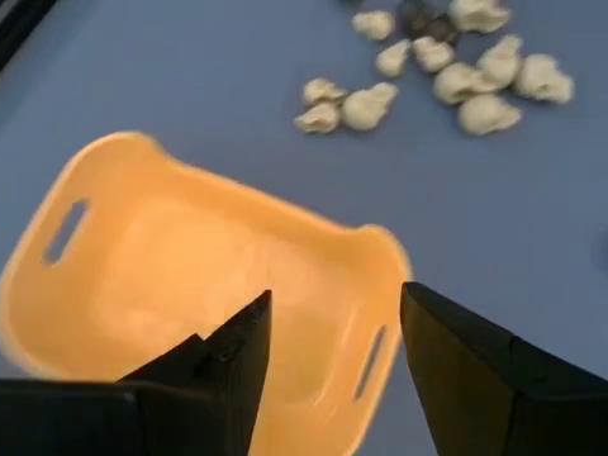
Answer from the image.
### What's the range from the camera to the orange tray at (x=184, y=291), in cm?
Approx. 22 cm.

### Find how much deeper pixel (x=176, y=42) is than pixel (x=497, y=424) in this image. Report lengths in cm.
Approx. 19 cm.

### Compare the depth of pixel (x=134, y=110) and pixel (x=302, y=236); which is closer to the camera?
Pixel (x=302, y=236).

### Is it pixel (x=530, y=367) or pixel (x=103, y=114) that's farther from the camera?
Pixel (x=103, y=114).

